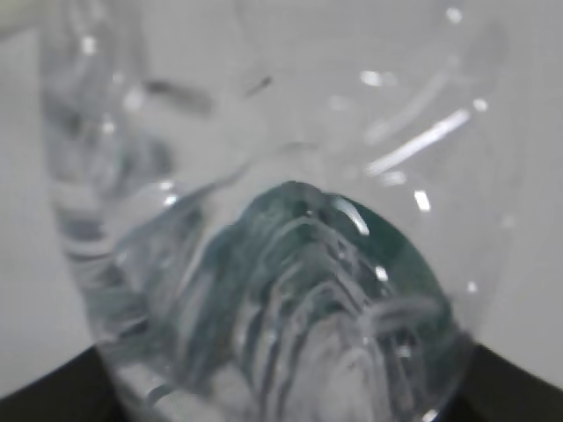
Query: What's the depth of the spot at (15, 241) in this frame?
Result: 9.6 in
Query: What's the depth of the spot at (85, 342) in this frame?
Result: 10.7 in
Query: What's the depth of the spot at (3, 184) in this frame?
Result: 9.6 in
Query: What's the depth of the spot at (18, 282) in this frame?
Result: 9.4 in
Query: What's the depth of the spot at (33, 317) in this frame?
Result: 9.6 in
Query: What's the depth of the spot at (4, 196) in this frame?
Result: 9.6 in
